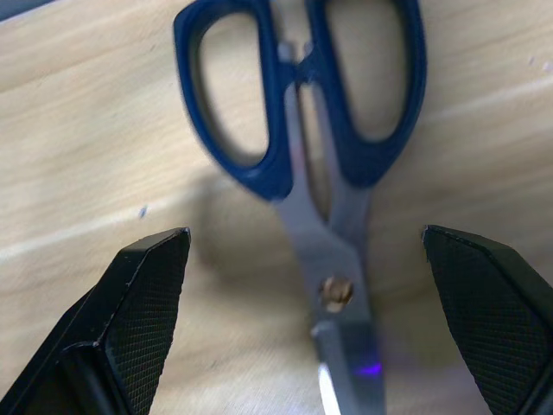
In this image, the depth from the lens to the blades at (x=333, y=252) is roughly 0.11 metres.
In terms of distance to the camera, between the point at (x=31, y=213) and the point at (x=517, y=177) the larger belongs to the point at (x=31, y=213).
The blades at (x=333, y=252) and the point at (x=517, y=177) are 0.06 metres apart.
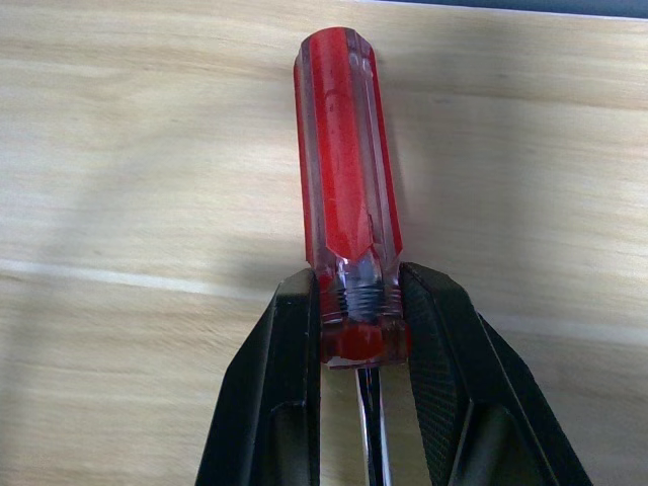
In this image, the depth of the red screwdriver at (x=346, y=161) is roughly 0.10 metres.
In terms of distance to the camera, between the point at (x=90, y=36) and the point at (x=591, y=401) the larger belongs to the point at (x=90, y=36).
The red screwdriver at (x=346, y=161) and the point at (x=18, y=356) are 0.10 metres apart.
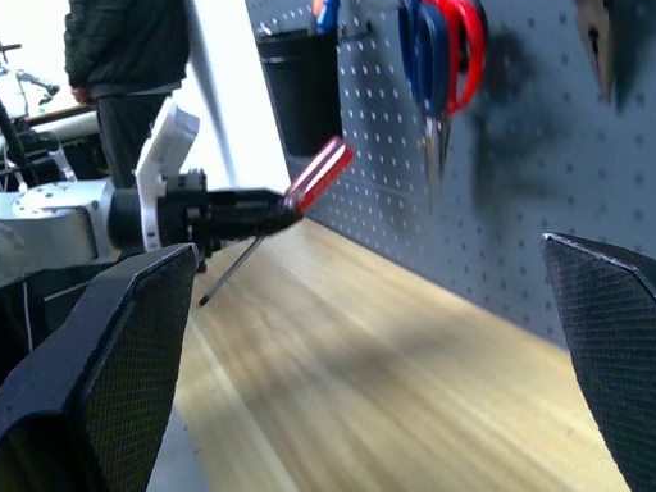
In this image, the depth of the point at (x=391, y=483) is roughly 0.35 metres.
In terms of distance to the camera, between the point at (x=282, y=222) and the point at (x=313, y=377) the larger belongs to the point at (x=313, y=377).
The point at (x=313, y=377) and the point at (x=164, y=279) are 0.40 metres apart.
